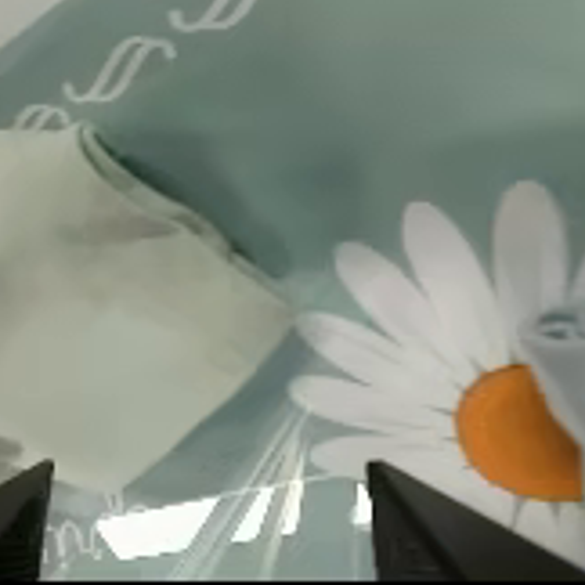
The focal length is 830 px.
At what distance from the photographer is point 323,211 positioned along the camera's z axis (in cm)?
18.8

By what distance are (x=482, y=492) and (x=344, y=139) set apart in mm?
95

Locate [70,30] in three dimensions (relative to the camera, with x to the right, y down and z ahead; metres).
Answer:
(-0.051, -0.061, 0.190)

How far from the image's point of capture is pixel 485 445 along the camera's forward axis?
20.3 cm

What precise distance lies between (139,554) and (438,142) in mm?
178

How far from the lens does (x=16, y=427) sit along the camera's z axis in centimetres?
23.8

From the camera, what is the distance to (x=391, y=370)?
0.202 meters

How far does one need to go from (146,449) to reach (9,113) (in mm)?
98

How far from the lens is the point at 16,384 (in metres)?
0.233

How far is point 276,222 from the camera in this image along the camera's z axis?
193 mm

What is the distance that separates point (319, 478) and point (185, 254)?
76 mm

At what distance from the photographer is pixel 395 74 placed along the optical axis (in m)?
0.169

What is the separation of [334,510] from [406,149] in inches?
4.32

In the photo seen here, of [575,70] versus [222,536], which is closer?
[575,70]

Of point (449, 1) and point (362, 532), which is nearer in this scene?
point (449, 1)

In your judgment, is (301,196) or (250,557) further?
(250,557)

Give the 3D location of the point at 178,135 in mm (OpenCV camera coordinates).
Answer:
(-26, -36, 191)

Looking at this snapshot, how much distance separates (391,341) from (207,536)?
0.103 m

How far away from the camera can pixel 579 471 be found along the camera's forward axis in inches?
7.80

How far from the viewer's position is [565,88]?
0.526 ft

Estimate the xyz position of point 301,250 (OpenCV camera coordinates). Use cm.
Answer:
(0.2, -1.0, 19.4)
